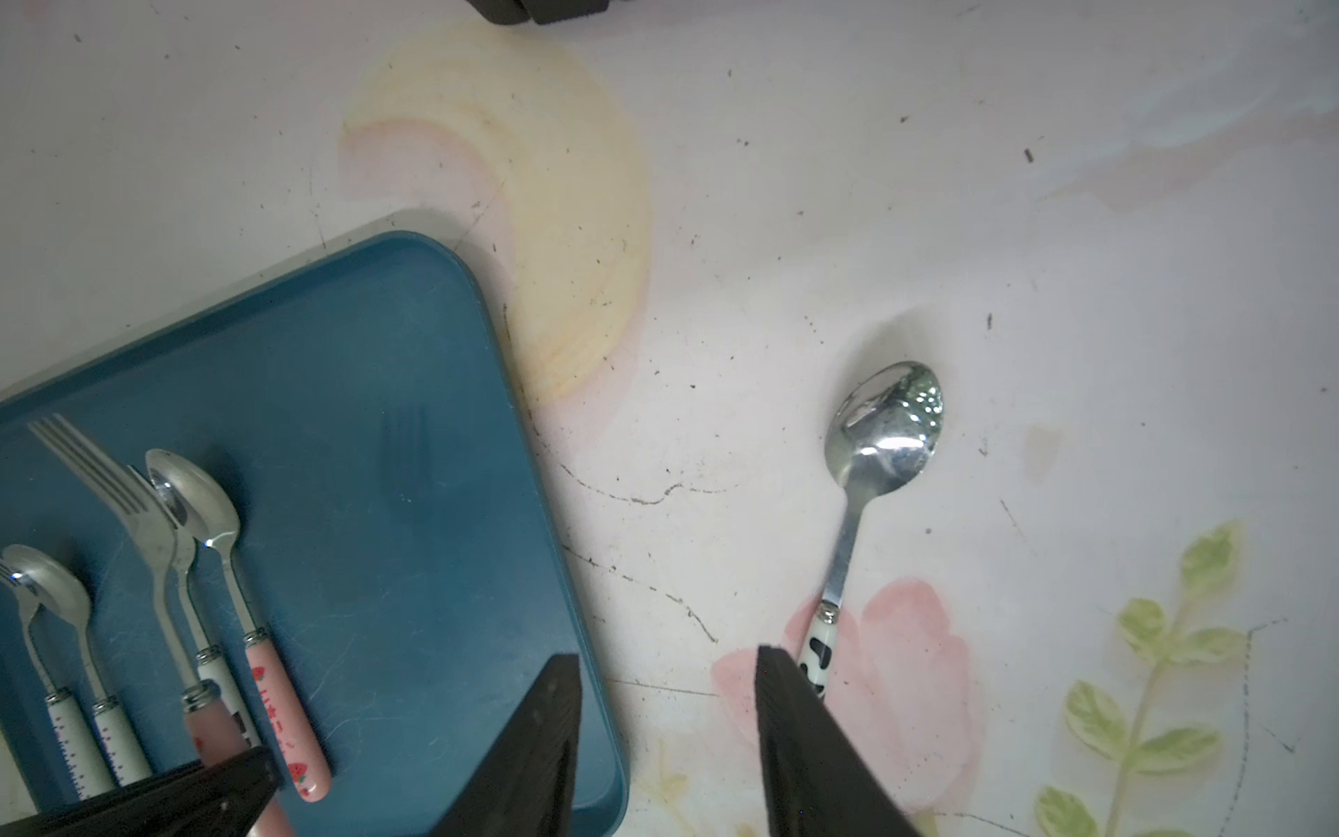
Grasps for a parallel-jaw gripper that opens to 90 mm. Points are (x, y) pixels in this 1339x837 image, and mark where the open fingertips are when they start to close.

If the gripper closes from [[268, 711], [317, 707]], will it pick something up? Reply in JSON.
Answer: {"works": true}

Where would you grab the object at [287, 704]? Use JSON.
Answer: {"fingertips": [[268, 724], [321, 703]]}

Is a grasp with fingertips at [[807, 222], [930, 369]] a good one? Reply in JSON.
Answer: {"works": false, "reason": "finger_hits_object"}

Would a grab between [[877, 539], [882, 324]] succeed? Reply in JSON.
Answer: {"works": false, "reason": "slips"}

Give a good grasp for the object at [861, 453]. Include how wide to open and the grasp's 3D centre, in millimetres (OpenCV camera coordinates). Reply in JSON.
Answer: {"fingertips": [[796, 379], [975, 475]], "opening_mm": 72, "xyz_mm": [82, 5, 175]}

